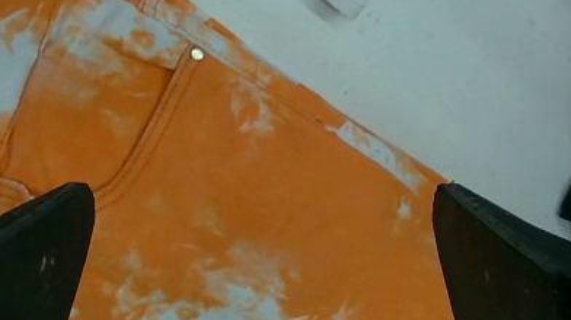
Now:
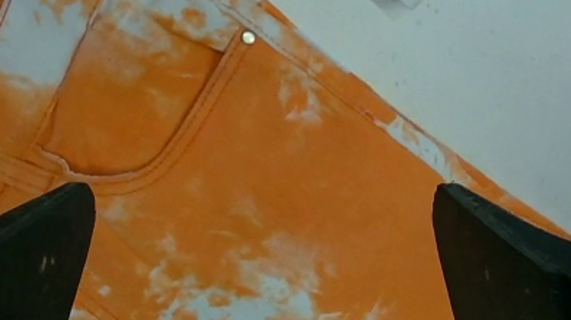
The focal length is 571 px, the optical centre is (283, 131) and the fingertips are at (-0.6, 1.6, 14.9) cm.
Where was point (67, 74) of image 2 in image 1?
[21, 101]
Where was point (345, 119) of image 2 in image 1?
[296, 127]
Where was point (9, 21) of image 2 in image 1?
out of view
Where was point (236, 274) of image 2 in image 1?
[203, 285]
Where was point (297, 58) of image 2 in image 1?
[246, 71]
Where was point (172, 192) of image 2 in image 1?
[133, 209]
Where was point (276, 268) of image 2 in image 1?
[241, 276]
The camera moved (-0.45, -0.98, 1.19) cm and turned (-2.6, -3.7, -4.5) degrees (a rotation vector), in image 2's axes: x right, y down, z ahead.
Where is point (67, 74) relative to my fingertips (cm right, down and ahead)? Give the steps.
Match in image 1: (21, 101)
Lens distortion: small
Without the rotation = (21, 101) rotated by (2.6, 3.7, 4.5) degrees = (67, 57)
Parallax in y = 57 - 74 = -17 px
Pixels from centre = 57 - 131 = -74 px
Depth = (focal length * move down - pixels from centre * move ahead) / parallax = (571 * (-0.98) - (-74) * 1.19) / (-17) = (-559.58 - (-88.06)) / (-17) = -471.52 / (-17) = 27.7 cm
Right of the camera = (x - centre x) * depth / focal length = (67 - 283) * 27.7 / 571 = -10.5 cm
Down from the camera = (y - centre y) * depth / focal length = (74 - 131) * 27.7 / 571 = -2.8 cm
Offset = (right, down, depth) - fingertips = (-10.5, -2.8, 27.7) - (-0.6, 1.6, 14.9) = (-9.9, -4.4, 12.8) cm
Between the fingers? no
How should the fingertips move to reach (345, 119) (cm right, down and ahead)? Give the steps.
Match in image 1: (296, 127)
Lens distortion: small, but there's too little parallax to triangulate reliably
Depth ≈ 32.2 cm
Right of the camera = (x - centre x) * depth / focal length = (345 - 283) * 32.2 / 571 = 3.5 cm
Down from the camera = (y - centre y) * depth / focal length = (119 - 131) * 32.2 / 571 = -0.7 cm
Offset = (right, down, depth) - fingertips = (3.5, -0.7, 32.2) - (-0.6, 1.6, 14.9) = (4.1, -2.3, 17.3) cm
Between the fingers? no
